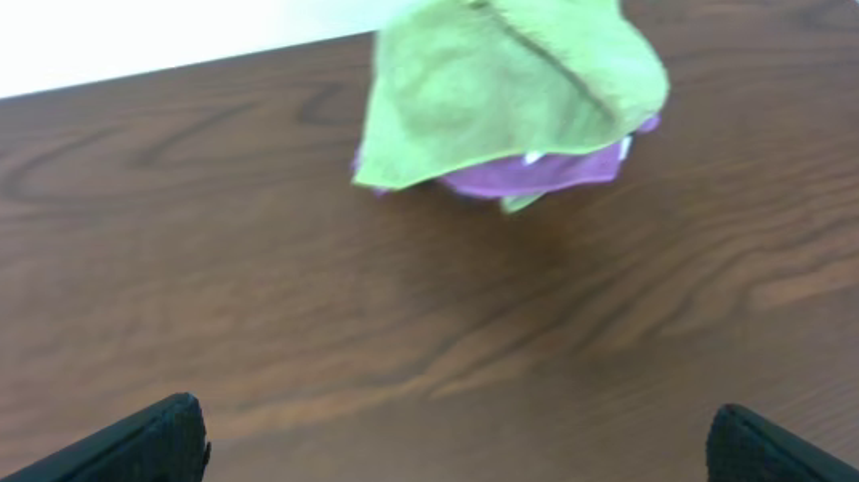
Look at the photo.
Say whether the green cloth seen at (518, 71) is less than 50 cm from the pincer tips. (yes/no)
yes
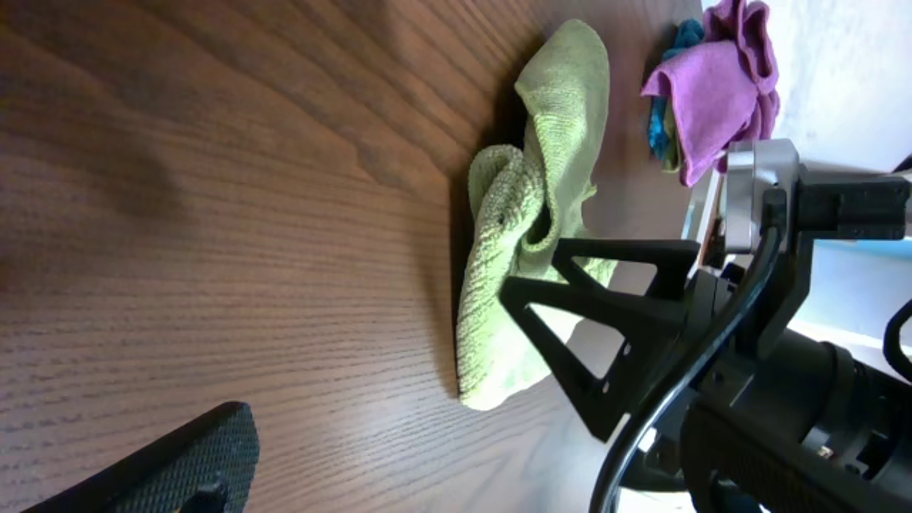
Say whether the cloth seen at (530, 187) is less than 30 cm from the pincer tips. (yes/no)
yes
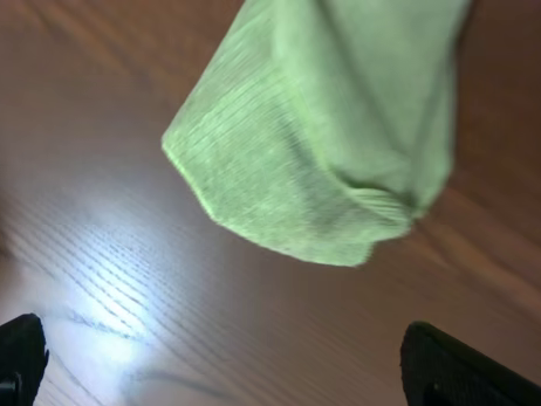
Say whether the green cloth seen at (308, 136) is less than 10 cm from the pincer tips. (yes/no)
no
